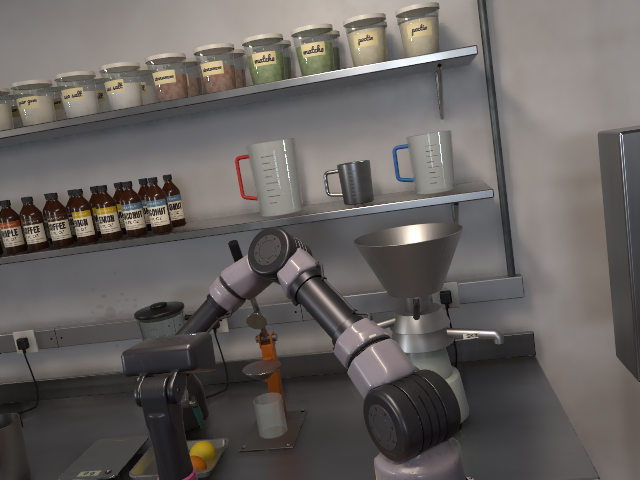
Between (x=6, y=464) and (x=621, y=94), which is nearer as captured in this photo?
(x=6, y=464)

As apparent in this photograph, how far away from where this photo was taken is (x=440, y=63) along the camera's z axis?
1.675 meters

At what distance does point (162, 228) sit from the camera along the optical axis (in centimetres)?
185.2

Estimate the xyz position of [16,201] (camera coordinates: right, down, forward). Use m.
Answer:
(-1.085, -0.138, 2.178)

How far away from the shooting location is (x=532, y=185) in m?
1.898

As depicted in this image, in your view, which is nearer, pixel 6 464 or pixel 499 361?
pixel 6 464

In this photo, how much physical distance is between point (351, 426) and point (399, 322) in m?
0.343

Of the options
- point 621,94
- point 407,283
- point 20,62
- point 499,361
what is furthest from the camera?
point 20,62

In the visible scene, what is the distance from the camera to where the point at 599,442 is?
201.1cm

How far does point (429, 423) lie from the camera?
0.997 m

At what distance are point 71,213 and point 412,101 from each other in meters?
1.166

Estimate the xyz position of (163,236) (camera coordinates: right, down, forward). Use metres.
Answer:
(-0.466, -0.010, 1.816)

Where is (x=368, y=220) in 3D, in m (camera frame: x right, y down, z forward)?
(0.159, -0.064, 1.997)

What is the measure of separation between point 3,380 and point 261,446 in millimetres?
1257

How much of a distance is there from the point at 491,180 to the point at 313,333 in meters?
0.779

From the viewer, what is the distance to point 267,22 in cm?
193.3

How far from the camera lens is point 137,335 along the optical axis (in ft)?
6.962

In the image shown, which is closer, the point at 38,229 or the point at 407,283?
the point at 407,283

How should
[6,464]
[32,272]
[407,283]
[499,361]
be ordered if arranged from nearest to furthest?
[407,283], [6,464], [499,361], [32,272]

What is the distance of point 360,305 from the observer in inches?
77.94

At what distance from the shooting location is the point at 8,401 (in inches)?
90.13

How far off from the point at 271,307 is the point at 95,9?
1.142 meters

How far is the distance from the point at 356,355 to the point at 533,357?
3.483 ft
